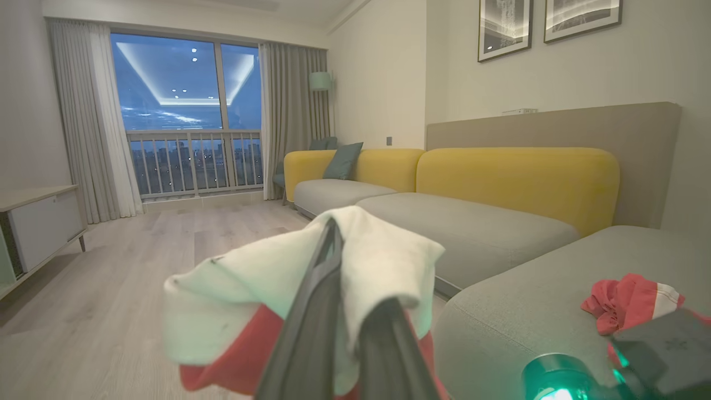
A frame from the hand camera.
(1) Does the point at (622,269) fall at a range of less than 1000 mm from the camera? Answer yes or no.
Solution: yes
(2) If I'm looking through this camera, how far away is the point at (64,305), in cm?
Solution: ~123.9 cm
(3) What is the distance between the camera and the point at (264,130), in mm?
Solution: ~3680 mm
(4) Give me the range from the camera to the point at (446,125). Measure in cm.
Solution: ~219.9 cm
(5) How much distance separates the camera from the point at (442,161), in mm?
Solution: ~1929 mm
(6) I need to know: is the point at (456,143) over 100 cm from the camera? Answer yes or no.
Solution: yes
